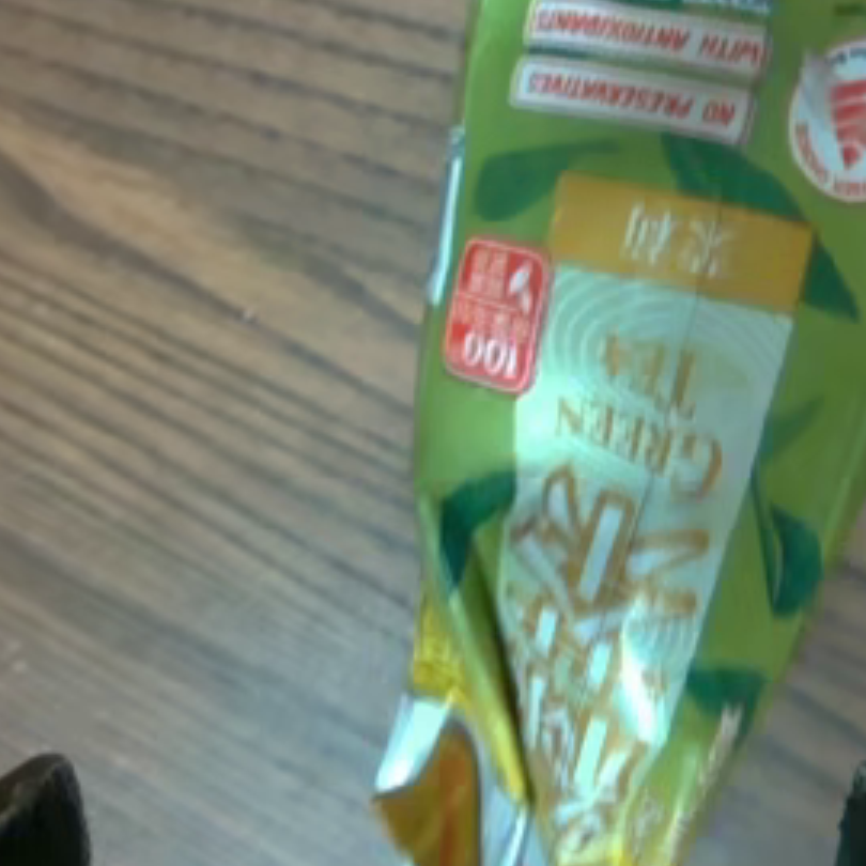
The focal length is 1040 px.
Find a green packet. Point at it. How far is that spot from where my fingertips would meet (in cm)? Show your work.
Where the fingertips would meet: at (453, 816), depth ~ 9.5 cm
Green packet: at (739, 97), depth ~ 9.8 cm
Ahead = object depth - fingertip depth = 9.8 - 9.5 = 0.3 cm
Right of the fingertips ~ 2.7 cm
Down from the fingertips ~ -6.7 cm
Total distance = sqrt(ahead**2 + right**2 + down**2) = sqrt(0.3**2 + 2.7**2 + (-6.7)**2) = 7.2 cm
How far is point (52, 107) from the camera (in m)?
0.17
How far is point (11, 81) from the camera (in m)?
0.17
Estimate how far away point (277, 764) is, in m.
0.19
